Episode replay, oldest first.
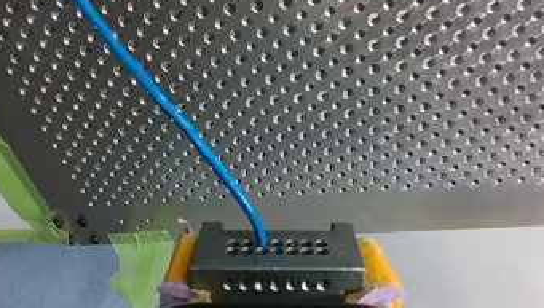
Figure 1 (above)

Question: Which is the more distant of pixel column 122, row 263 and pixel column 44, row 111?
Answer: pixel column 122, row 263

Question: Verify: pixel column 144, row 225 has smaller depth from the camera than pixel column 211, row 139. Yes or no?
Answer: no

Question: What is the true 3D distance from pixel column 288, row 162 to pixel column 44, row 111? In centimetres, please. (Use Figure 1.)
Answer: 21.9 cm

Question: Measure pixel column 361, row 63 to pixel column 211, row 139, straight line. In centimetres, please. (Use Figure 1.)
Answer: 14.8 cm

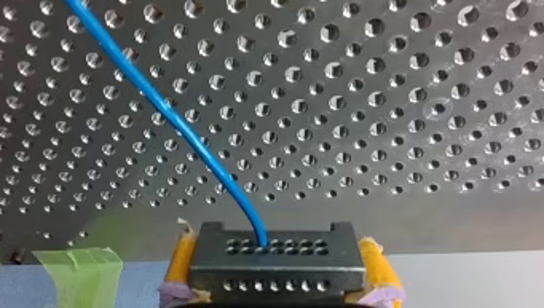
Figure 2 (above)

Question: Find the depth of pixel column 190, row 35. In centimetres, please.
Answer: 23.5 cm

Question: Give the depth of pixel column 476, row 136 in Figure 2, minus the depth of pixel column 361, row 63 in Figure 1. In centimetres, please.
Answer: -10.9 cm

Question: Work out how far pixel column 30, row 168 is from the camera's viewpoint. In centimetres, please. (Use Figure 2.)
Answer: 31.3 cm

